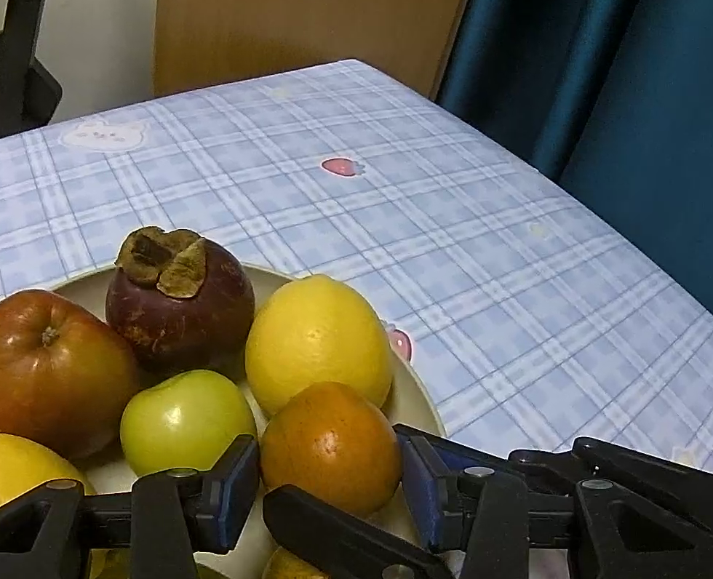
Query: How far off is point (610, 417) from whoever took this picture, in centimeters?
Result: 25.8 cm
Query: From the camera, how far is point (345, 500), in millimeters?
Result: 135 mm
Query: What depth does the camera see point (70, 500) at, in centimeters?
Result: 8.1 cm
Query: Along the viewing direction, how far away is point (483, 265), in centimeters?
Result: 32.4 cm
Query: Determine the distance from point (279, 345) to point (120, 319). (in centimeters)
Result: 5.9 cm
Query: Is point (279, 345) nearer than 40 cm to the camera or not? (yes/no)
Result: yes
